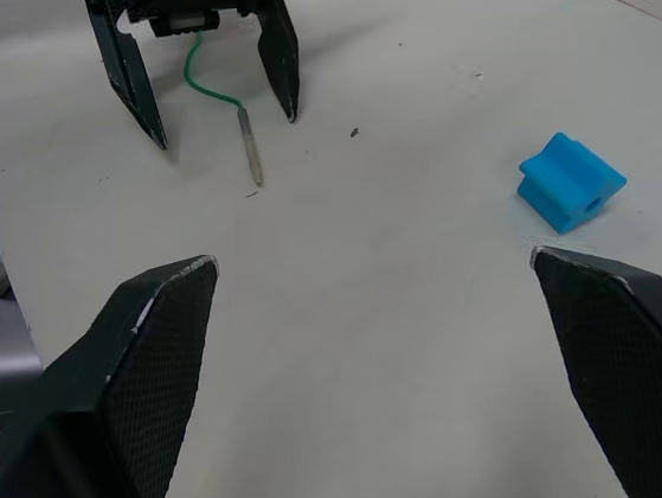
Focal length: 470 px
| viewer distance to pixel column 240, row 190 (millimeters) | 214 |
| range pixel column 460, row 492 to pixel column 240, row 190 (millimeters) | 149 |
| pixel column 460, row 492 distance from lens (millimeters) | 126 |
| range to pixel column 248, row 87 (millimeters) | 258 |
